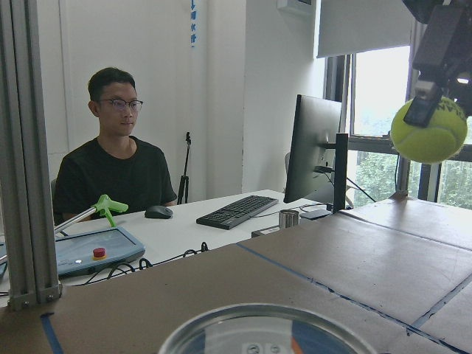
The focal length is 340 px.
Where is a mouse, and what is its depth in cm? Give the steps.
Position in the image: (156, 212)
Opposite edges: (145, 211), (172, 212)
Size in the image = √((172 − 145)² + (212 − 211)²) = 27 px
Real size ≈ 10.2 cm
Depth = focal length × real size ÷ size in the image = 340 × 10.2 ÷ 27 = 128.4 cm
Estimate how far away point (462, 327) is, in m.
0.484
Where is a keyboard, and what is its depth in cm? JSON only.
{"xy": [234, 213], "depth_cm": 131.6}
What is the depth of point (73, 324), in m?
0.475
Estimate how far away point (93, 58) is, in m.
2.342
